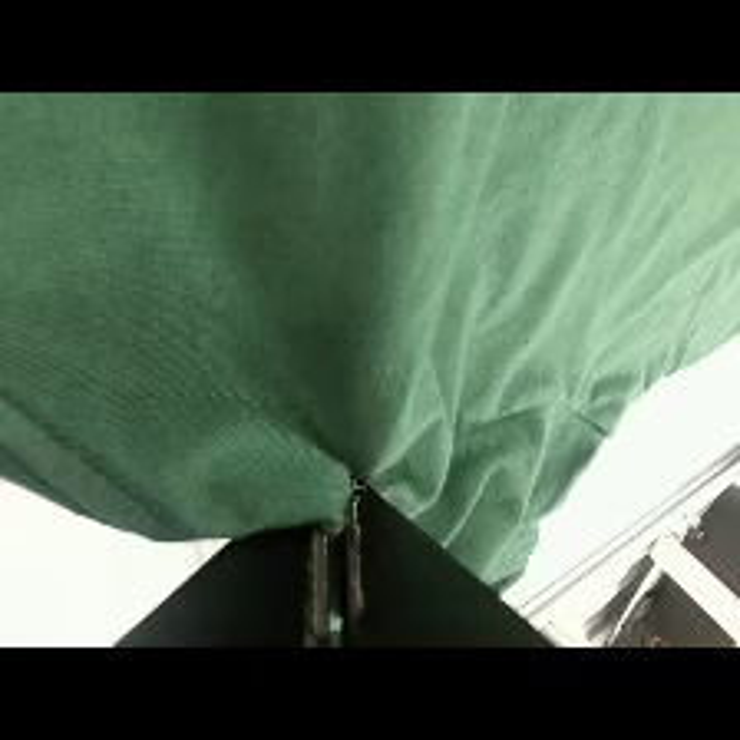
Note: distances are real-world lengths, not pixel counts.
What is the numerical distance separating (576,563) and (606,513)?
37 mm

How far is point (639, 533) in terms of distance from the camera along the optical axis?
0.530 m

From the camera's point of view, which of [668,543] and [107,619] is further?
[668,543]

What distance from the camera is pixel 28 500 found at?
14.4 cm

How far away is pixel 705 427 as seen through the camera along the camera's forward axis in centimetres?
52.2

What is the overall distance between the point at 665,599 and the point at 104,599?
557mm

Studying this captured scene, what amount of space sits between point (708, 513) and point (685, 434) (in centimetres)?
16.2

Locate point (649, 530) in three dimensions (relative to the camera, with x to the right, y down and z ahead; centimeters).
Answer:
(20.5, 9.9, 53.4)

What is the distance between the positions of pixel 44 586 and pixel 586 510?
32.1 cm

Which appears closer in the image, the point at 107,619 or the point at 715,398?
the point at 107,619

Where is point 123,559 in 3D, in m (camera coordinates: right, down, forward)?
(-0.048, 0.039, 0.174)

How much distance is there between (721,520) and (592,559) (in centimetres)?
18.7

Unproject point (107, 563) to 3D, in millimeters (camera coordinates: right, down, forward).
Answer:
(-51, 39, 170)

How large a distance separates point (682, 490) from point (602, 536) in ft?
0.432

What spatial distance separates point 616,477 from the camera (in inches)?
16.80

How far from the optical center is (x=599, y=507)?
1.436 ft

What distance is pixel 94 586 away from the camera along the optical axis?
172 mm

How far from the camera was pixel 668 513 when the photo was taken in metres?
0.552

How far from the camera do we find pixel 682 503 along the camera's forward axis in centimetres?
56.9

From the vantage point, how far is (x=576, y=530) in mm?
430
